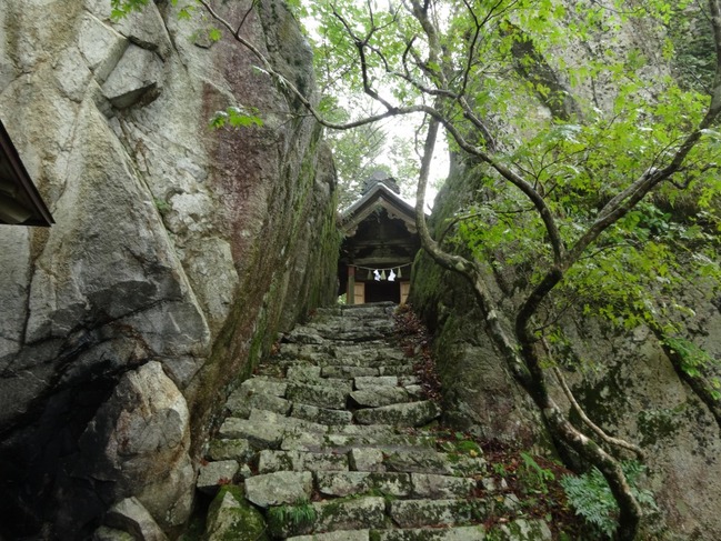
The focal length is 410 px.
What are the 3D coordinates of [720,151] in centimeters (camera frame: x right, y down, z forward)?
(323, -107, 371)

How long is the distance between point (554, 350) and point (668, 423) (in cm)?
151

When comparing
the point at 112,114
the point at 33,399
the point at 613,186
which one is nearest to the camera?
the point at 33,399

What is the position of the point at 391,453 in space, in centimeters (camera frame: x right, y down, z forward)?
(36, 213, 480)

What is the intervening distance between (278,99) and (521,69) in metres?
6.16

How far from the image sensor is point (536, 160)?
4.43 meters

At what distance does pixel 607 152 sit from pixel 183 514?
5573 mm

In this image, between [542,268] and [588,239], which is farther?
[542,268]

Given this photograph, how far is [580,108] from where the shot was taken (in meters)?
9.09

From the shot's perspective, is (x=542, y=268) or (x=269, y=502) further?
(x=542, y=268)

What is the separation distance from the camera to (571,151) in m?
4.42

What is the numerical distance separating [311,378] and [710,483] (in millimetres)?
5146

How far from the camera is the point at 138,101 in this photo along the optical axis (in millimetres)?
4773

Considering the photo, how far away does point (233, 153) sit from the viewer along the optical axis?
17.3 feet

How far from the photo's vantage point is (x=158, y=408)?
12.5 feet

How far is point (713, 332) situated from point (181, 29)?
8326 millimetres

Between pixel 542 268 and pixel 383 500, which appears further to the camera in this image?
pixel 542 268

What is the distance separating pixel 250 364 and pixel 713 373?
248 inches

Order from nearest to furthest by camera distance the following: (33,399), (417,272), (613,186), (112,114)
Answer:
(33,399), (112,114), (613,186), (417,272)

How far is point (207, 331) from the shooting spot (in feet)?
14.1

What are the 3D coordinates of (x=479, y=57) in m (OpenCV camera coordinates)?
(1.72, -3.09, 5.98)

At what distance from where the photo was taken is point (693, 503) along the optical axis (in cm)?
460

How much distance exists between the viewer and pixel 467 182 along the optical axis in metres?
9.05
